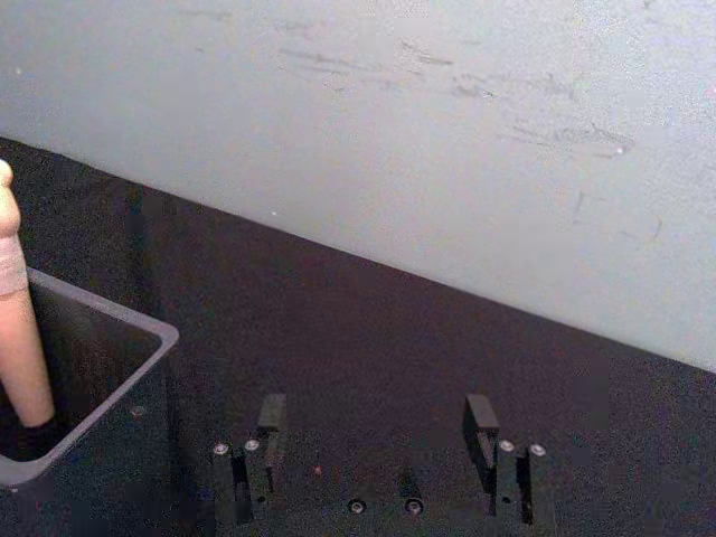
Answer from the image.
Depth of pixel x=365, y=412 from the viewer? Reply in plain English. Maybe 27.2 cm.
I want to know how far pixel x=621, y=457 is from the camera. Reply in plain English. 28.3 cm or so.
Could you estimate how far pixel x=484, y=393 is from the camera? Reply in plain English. I'd say 30.5 cm.
